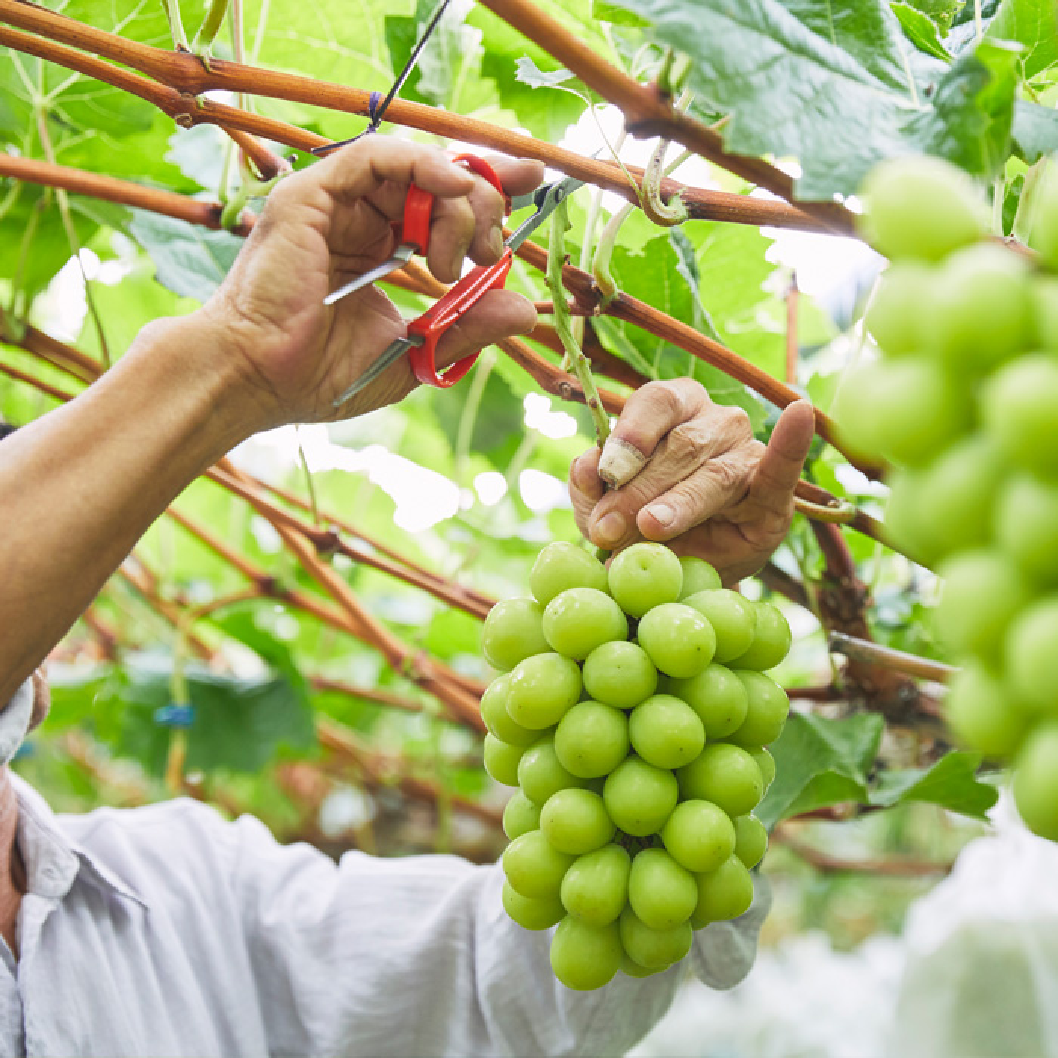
the grape stem at pixel (567, 322) span across: 7 mm
the grape bunch at pixel (629, 751) span across: 115 mm
object length the grape bunch at pixel (629, 751): 171 mm
est. distance the grape stem at pixel (567, 322) to the grape bunch at pixel (629, 751): 190 mm
